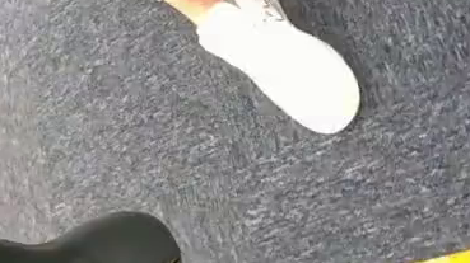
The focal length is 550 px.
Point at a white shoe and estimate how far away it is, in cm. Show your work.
Position in the image: (291, 62)
Opposite edges: (221, 1), (346, 125)
Span in pixels = sqrt((346 - 221)**2 + (125 - 1)**2) = 176 px
Real span ~ 21.0 cm
Distance = focal length * real span / span in pixels = 550 * 21.0 / 176 = 65.6 cm
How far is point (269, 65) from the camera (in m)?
0.659
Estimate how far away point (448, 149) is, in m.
0.578
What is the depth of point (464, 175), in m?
0.565
